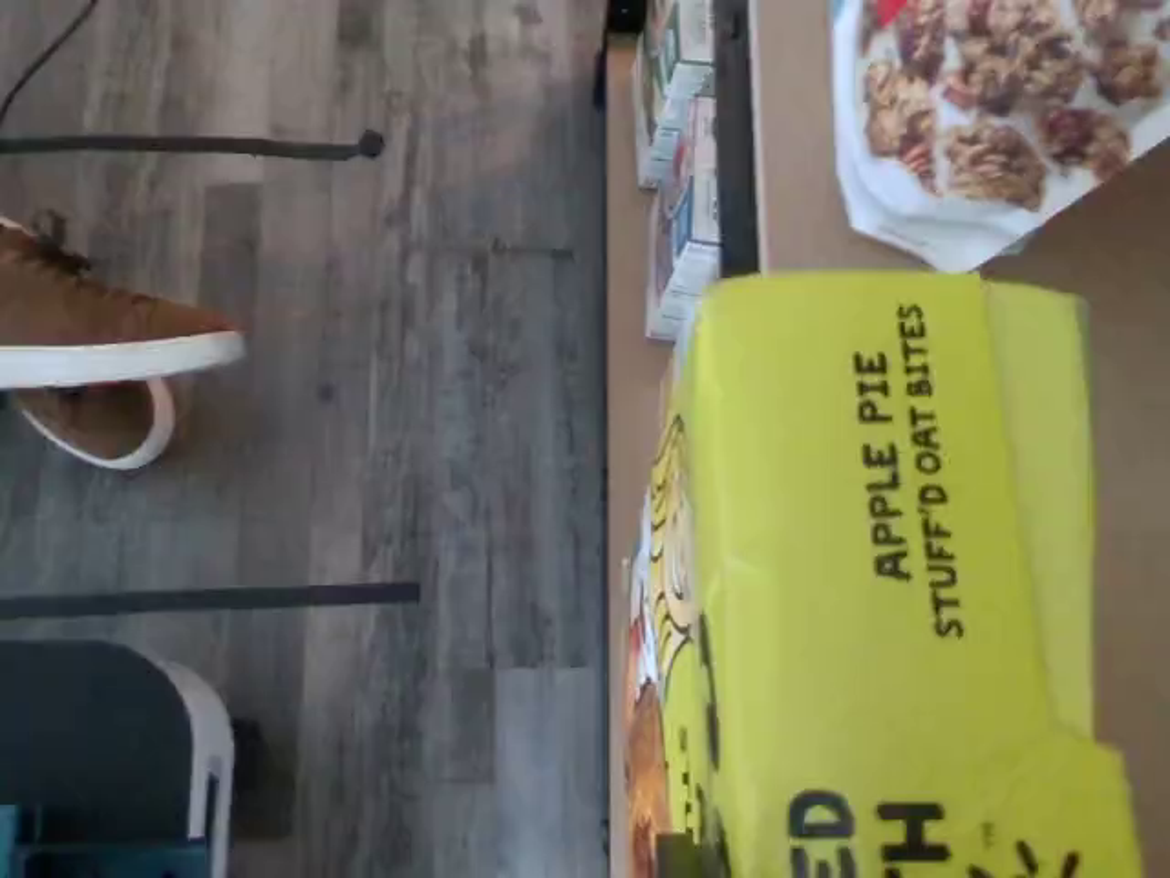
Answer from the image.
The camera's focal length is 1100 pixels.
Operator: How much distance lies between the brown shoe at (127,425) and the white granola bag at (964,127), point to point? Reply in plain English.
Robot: ~878 millimetres
